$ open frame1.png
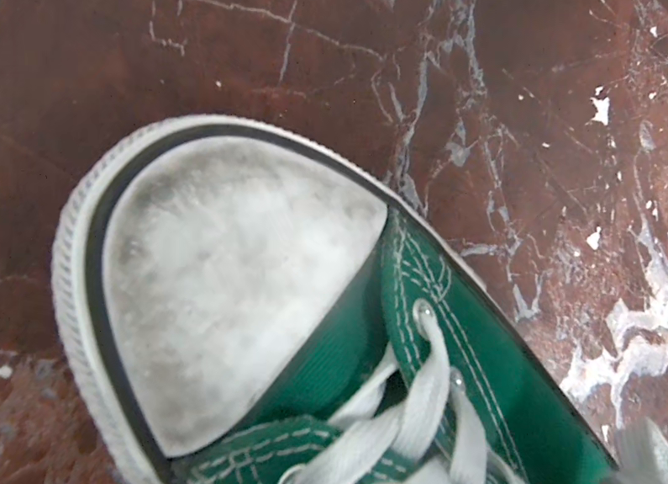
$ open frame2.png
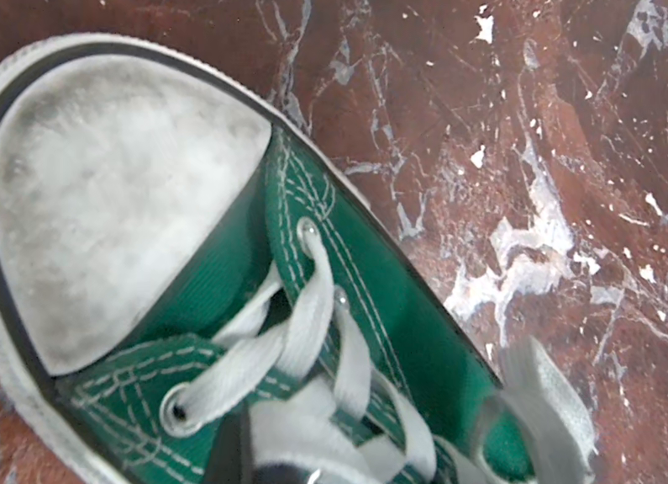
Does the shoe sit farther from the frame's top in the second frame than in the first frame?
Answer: No
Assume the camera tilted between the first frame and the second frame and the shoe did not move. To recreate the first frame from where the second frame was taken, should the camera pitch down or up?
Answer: Up
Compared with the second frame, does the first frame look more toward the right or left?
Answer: Left
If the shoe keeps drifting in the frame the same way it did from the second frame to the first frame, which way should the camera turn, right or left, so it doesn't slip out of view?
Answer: Right
